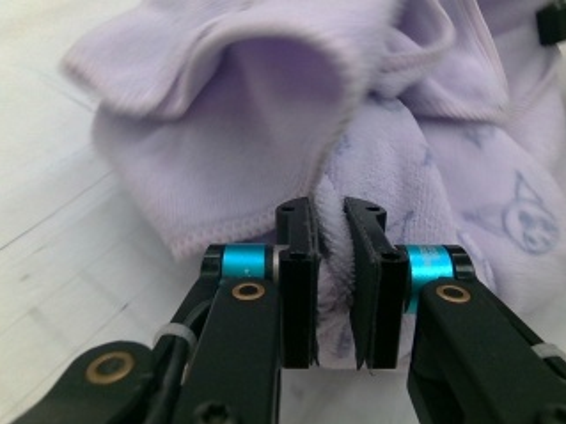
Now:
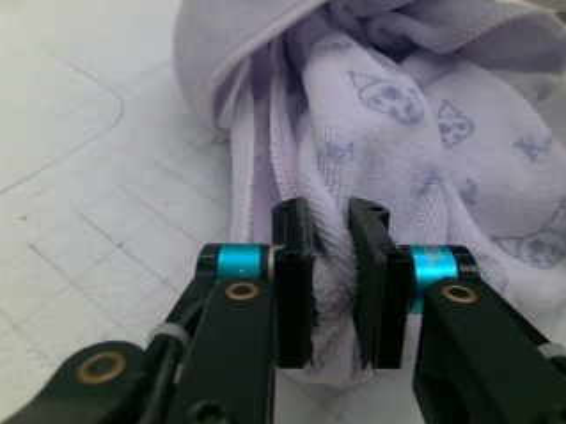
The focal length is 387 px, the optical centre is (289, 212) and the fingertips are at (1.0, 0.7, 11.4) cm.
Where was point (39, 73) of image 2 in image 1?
[42, 110]
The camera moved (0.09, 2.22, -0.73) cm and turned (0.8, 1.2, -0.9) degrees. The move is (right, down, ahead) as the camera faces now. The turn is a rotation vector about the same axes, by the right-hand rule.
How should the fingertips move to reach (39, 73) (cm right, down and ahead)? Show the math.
In image 1: (42, 110)
Lens distortion: small
Without the rotation = (42, 110) rotated by (-0.8, -1.2, 0.9) degrees = (33, 110)
Parallax in y = 110 - 73 = 37 px
Pixels from centre = 110 - 212 = -102 px
Depth = (focal length * move down - pixels from centre * move ahead) / parallax = (387 * 2.22 - (-102) * (-0.73)) / 37 = (859.14 - 74.46) / 37 = 784.68 / 37 = 21.2 cm
Right of the camera ~ -13.9 cm
Down from the camera ~ -7.7 cm
Offset = (right, down, depth) - fingertips = (-13.9, -7.7, 21.2) - (1.0, 0.7, 11.4) = (-14.9, -8.4, 9.8) cm
Would closing now pinch that exact spot? no
